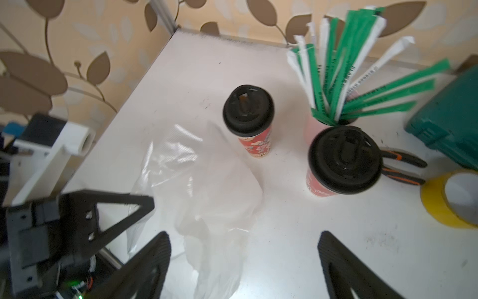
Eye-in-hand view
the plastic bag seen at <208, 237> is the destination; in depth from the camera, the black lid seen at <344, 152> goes farther
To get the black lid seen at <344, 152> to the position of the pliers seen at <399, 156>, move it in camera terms 19.5 cm right, 1.2 cm down and 13.3 cm forward.
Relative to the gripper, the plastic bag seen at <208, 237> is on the left.
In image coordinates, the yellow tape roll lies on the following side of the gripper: right.
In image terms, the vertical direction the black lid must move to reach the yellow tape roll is down.
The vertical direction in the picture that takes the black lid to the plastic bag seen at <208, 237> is down.
